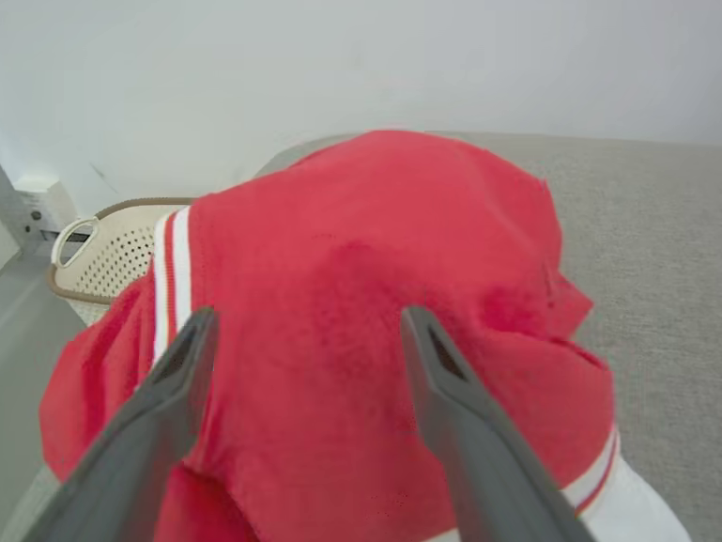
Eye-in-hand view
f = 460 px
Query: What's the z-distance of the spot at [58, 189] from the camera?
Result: 0.698 metres
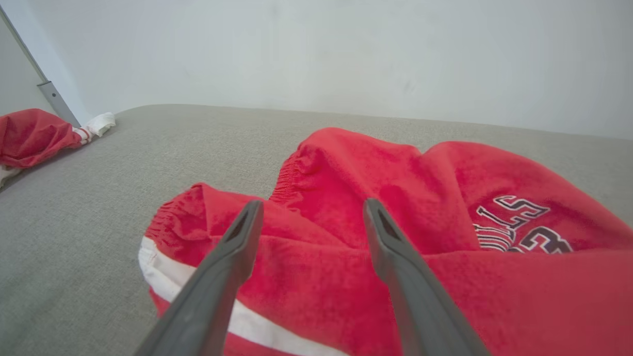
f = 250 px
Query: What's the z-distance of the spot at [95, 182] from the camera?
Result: 0.280 metres
